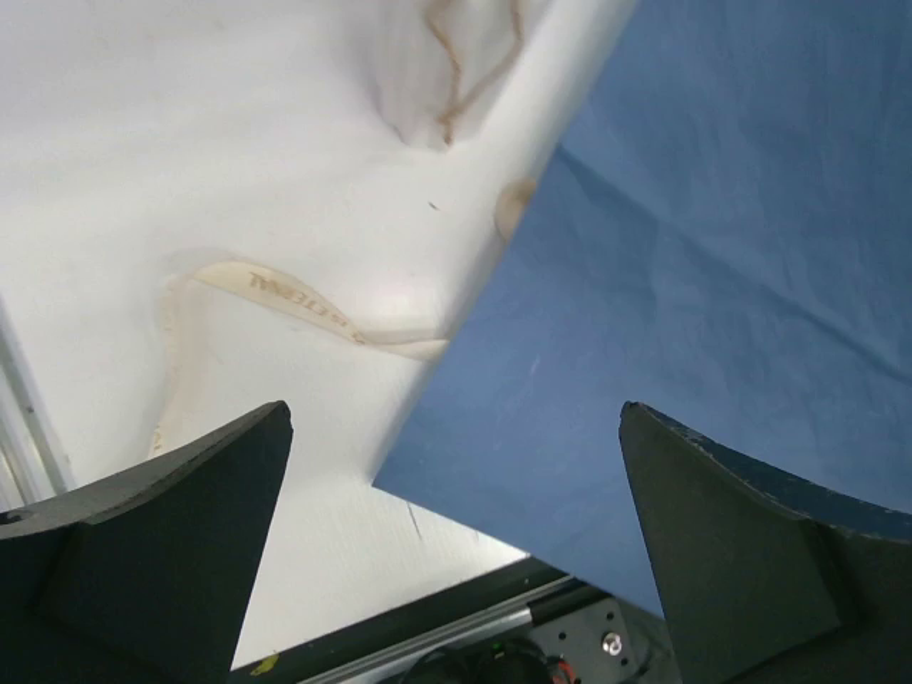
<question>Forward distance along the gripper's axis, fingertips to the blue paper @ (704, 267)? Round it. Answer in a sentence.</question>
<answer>Depth-wise, along the approach, the blue paper @ (704, 267) lies in front of the fingers by 24cm.</answer>
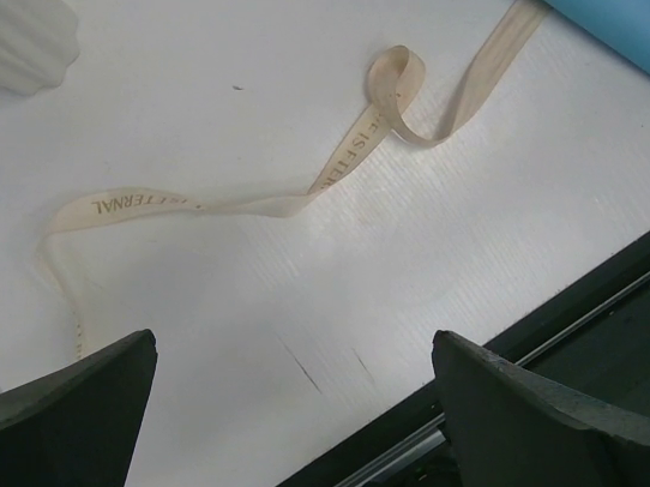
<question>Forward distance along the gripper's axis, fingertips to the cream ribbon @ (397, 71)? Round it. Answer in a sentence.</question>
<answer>Depth-wise, along the approach, the cream ribbon @ (397, 71) lies in front of the fingers by 26cm.</answer>
